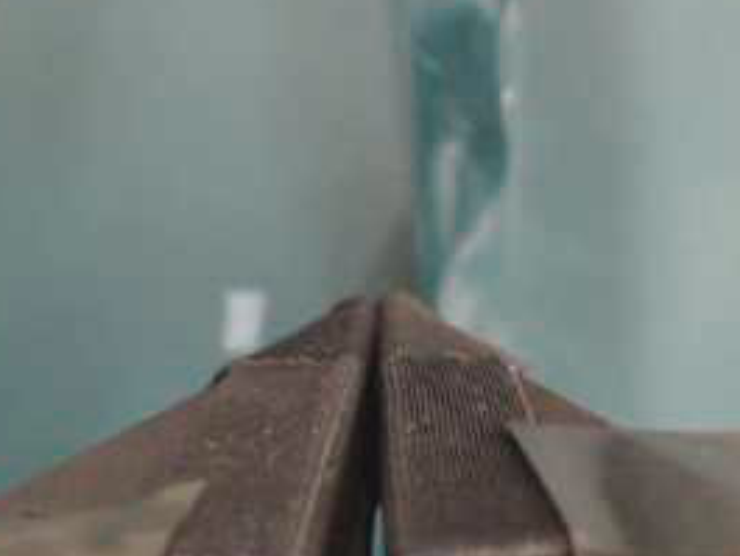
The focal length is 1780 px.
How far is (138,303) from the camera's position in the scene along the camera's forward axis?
478 millimetres

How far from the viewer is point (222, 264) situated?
0.485m

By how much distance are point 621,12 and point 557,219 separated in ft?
0.271

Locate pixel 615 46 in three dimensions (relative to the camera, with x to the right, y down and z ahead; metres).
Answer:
(0.073, -0.069, 0.529)

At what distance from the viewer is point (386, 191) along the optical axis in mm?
498

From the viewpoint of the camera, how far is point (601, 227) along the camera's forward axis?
490 mm

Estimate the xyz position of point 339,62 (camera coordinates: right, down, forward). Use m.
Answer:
(-0.009, -0.064, 0.525)

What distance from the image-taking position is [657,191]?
0.497 metres

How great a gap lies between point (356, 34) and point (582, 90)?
0.070 metres

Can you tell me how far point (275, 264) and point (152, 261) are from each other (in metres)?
0.034

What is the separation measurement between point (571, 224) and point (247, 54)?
11.2 centimetres

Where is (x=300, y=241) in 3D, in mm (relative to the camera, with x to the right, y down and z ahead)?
(-19, -10, 489)

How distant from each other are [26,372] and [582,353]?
0.145 metres

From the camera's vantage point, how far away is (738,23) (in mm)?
533

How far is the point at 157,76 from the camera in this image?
523 mm

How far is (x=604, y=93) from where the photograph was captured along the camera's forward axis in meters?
0.518

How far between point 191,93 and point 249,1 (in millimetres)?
40

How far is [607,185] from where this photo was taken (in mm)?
498
